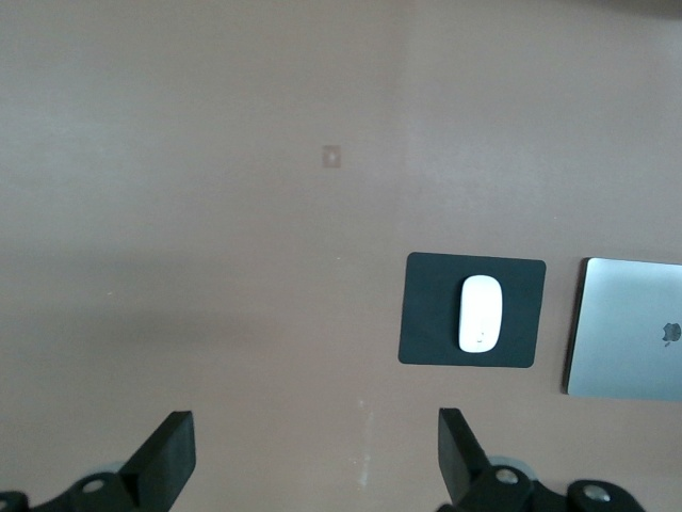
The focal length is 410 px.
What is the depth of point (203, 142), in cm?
53.1
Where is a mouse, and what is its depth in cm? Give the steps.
Position in the image: (482, 290)
Opposite edges: (478, 352), (483, 275)
Size in the image = √((483 − 478)² + (352 − 275)²) = 77 px
Real size ≈ 10.9 cm
Depth = focal length × real size / size in the image = 410 × 10.9 / 77 = 58.0 cm
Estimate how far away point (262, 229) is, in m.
0.553
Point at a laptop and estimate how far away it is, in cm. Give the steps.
Position in the image: (626, 356)
Opposite edges: (623, 398), (631, 262)
Size in the image = √((631 − 623)² + (398 − 262)²) = 136 px
Real size ≈ 21.2 cm
Depth = focal length × real size / size in the image = 410 × 21.2 / 136 = 63.9 cm
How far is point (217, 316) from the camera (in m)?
0.563
